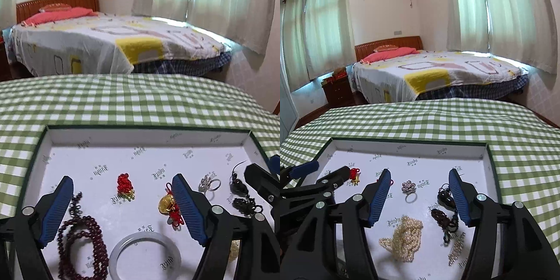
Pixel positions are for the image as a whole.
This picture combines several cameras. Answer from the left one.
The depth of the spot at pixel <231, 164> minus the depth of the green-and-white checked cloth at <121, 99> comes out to -0.076 metres.
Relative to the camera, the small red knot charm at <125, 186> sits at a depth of 0.166 metres.
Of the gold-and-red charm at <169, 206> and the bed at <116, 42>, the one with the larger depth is the bed.
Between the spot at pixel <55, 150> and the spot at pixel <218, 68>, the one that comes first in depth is the spot at pixel <55, 150>.
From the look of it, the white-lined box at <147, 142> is 0.221 metres from the camera.
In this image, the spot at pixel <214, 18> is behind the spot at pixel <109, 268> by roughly 0.984 metres.
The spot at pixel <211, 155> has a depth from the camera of 0.231 metres.
